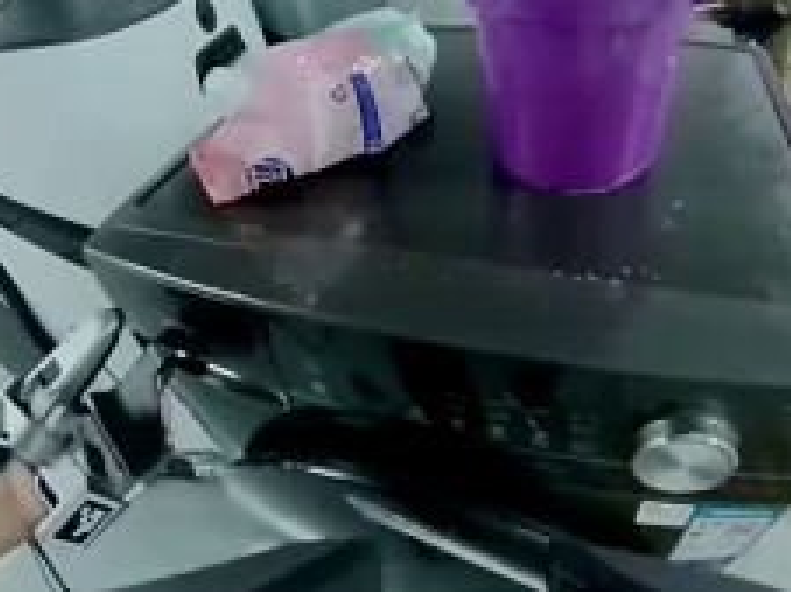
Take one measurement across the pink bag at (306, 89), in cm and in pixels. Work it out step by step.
Real size ≈ 10.2 cm
Edge pixels: (291, 43), (333, 166)
Size in the image = √((333 - 291)² + (166 - 43)²) = 130 px
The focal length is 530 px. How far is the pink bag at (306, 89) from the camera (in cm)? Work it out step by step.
Depth = focal length · real size / size in the image = 530 · 10.2 / 130 = 41.6 cm
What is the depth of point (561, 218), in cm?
37.0
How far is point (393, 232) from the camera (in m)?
0.37
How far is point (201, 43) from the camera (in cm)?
65.6
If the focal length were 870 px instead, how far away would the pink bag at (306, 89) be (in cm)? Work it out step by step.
Depth = focal length · real size / size in the image = 870 · 10.2 / 130 = 68.3 cm
